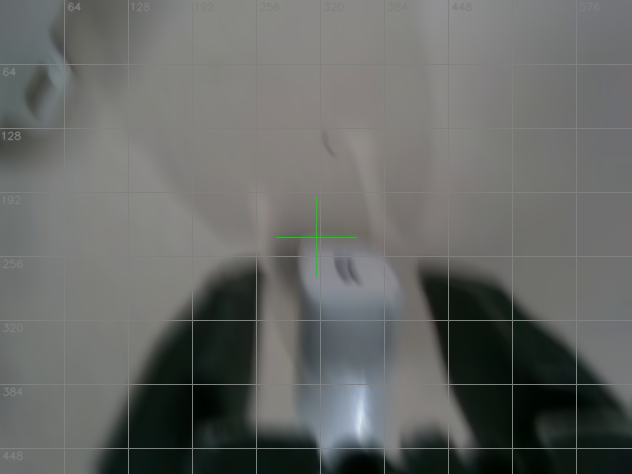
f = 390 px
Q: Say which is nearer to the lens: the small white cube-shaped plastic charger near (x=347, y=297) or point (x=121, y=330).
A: the small white cube-shaped plastic charger near (x=347, y=297)
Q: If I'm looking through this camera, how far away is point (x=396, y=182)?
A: ~11.6 cm
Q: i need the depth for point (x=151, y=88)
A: ~10.5 cm
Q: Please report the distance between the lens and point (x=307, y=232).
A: ~12.0 cm
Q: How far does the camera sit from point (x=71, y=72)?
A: ~10.0 cm
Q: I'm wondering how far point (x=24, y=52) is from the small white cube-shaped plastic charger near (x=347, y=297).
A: ~9.6 cm
